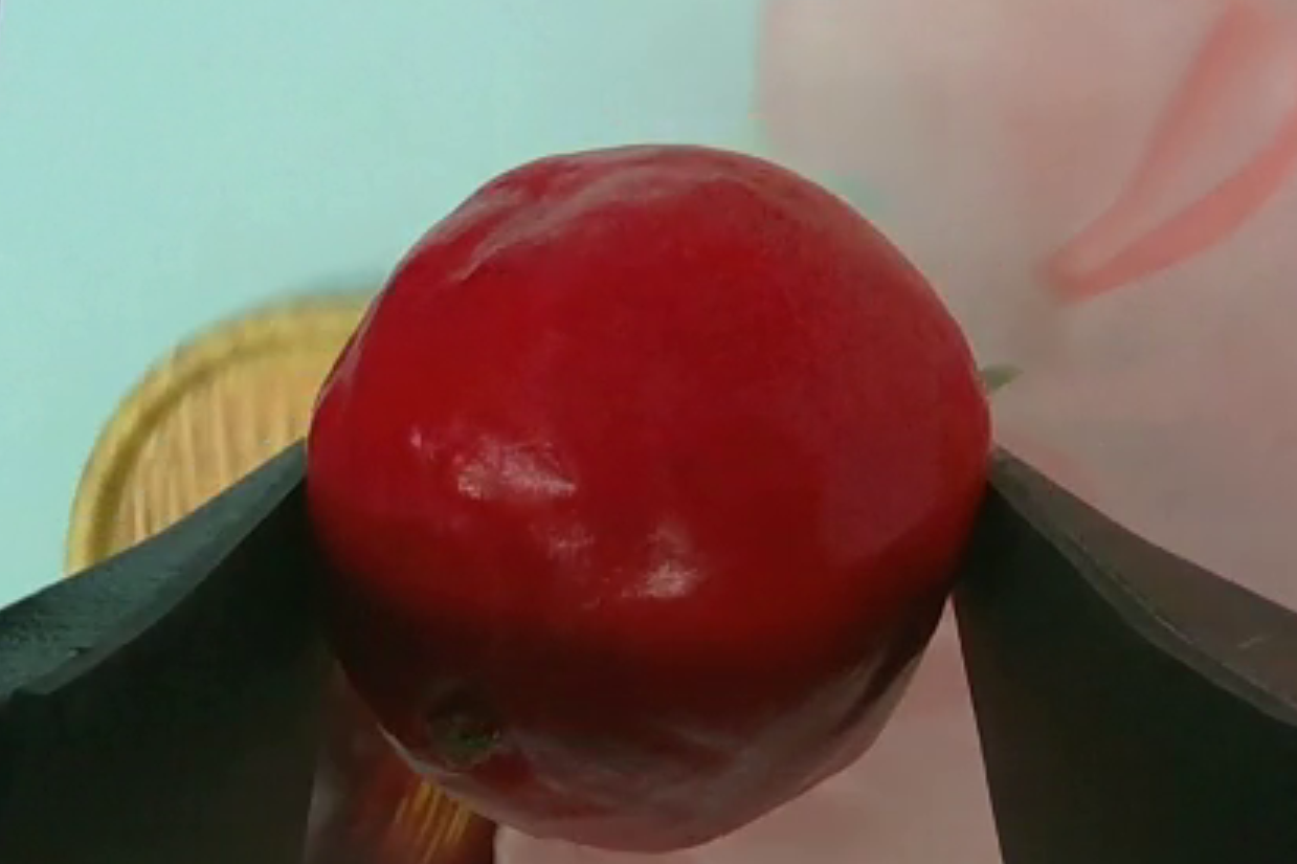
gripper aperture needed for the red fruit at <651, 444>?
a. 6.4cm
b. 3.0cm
a

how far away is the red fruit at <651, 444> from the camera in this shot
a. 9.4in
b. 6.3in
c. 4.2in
c

